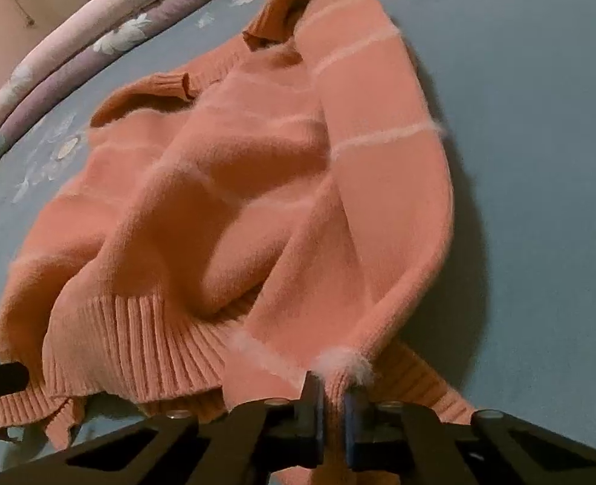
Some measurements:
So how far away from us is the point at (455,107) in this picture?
11.0 inches
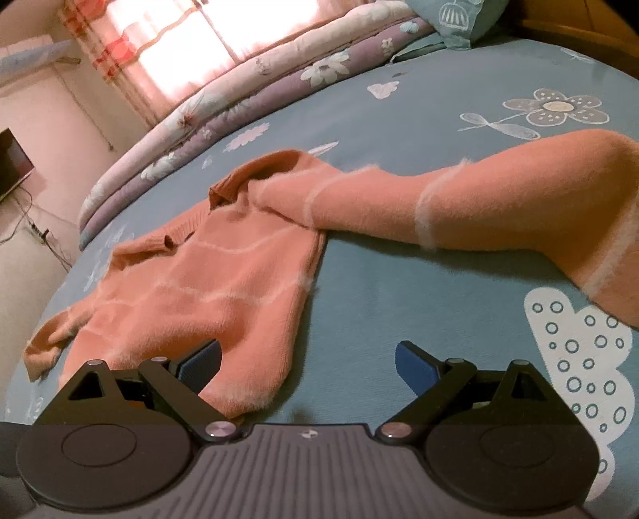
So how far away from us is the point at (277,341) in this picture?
7.9 inches
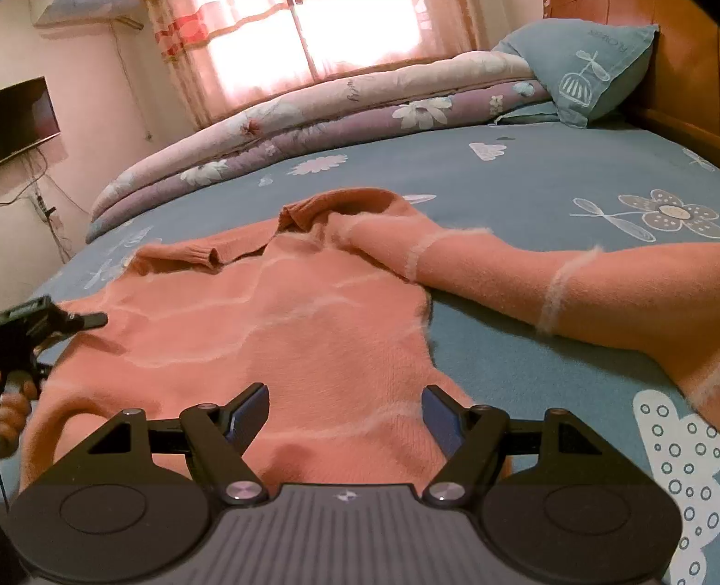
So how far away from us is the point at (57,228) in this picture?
52.3 inches
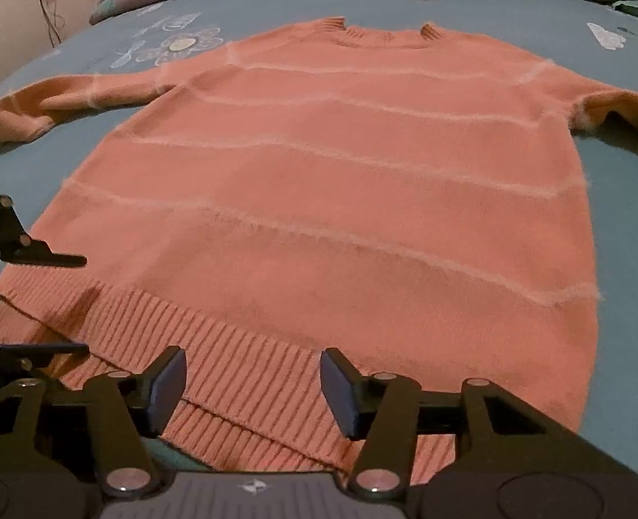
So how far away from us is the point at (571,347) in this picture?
7.6 inches
